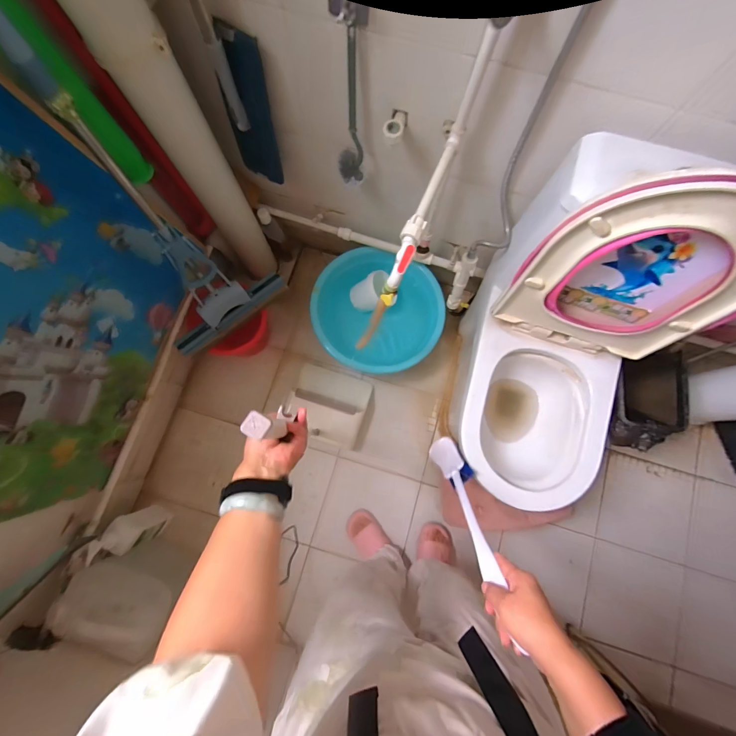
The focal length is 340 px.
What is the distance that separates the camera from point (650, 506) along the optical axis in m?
1.15

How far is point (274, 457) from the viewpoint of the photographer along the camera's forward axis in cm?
42.6

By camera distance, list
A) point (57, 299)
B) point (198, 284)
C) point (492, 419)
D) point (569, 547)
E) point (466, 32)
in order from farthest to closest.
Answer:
point (569, 547), point (492, 419), point (198, 284), point (57, 299), point (466, 32)

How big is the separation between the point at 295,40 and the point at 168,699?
0.88 m

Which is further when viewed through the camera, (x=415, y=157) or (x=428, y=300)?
(x=428, y=300)

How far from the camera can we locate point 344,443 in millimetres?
1096

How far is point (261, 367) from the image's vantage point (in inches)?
47.63

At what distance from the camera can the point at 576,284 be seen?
69.4 centimetres

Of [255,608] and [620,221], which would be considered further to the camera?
[620,221]

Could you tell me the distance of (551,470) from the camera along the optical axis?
850 millimetres

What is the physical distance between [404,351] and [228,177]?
707 millimetres

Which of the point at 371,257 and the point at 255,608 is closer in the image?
the point at 255,608

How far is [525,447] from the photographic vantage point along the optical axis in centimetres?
95.0

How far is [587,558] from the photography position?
44.03 inches

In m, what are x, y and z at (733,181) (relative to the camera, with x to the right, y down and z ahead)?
(0.463, -0.237, 0.428)

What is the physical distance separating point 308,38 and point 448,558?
128.7 cm

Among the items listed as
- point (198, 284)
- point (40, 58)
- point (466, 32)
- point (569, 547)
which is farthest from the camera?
point (569, 547)

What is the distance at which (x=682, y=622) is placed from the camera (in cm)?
110.4

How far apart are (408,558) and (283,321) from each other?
894 millimetres

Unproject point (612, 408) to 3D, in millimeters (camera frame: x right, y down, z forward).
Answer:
(592, 97, 818)

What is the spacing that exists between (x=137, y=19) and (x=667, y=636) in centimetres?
199.7

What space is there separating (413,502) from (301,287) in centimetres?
84.5

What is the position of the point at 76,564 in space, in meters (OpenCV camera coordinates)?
(-0.735, 0.496, 0.855)
